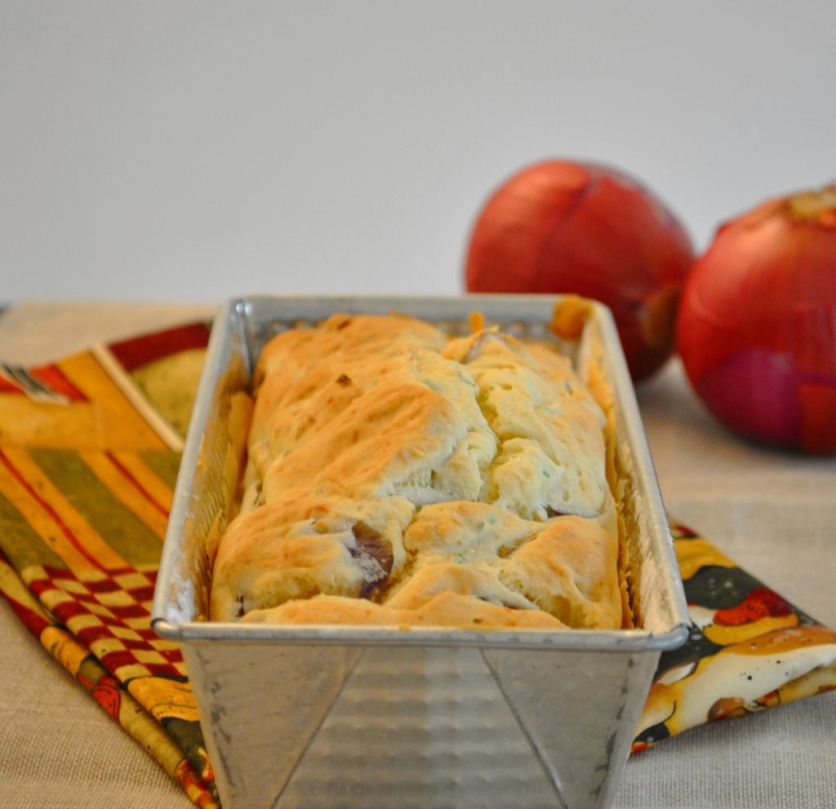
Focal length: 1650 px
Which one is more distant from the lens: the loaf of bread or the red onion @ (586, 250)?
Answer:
the red onion
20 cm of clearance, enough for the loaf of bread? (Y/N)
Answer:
Y
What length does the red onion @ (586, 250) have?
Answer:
8.3 cm
